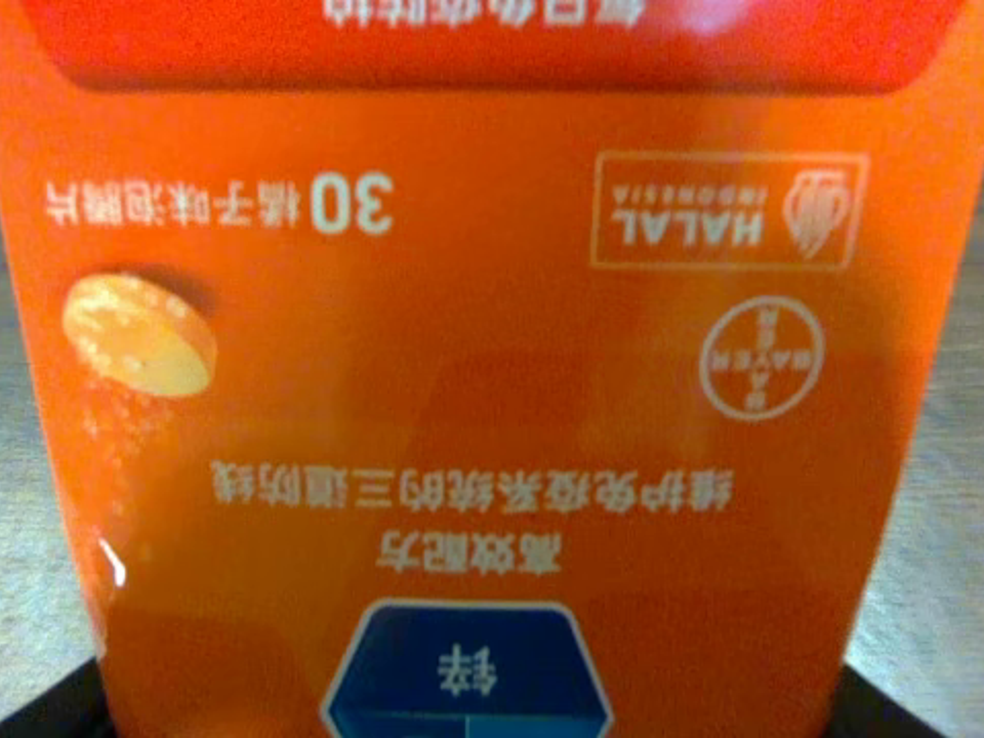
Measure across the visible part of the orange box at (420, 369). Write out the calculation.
Actual size ≈ 6.4 cm
Edges: (31, 369), (927, 369)
Size in pixels = 927 − 31 = 896 px
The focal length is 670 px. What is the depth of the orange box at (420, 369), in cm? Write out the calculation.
Depth = focal length × actual size / size in pixels = 670 × 6.4 / 896 = 4.8 cm
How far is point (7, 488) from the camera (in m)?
0.11
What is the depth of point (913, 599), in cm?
11.0
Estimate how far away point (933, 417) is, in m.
0.10
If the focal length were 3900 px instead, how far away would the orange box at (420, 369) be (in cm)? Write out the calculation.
Depth = focal length × actual size / size in pixels = 3900 × 6.4 / 896 = 27.9 cm
